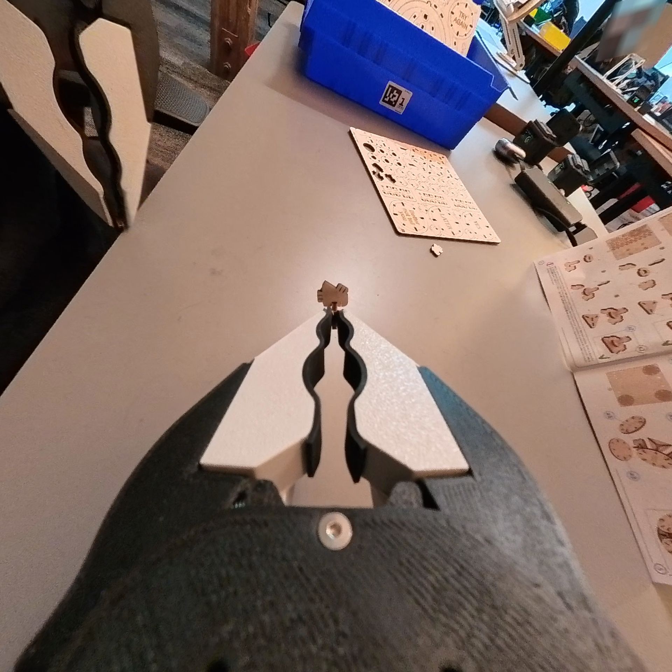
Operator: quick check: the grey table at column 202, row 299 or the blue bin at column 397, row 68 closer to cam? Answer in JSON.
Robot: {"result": "grey table"}
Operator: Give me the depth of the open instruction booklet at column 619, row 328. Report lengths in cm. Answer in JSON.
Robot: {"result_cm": 30.3}
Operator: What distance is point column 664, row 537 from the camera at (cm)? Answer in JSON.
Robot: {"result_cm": 22.7}
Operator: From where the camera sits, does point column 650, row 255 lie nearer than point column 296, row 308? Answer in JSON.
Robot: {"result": false}
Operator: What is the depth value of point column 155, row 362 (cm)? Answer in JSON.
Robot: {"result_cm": 16.2}
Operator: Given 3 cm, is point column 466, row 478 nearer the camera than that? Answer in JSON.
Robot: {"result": false}
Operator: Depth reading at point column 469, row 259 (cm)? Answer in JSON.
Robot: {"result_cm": 34.5}
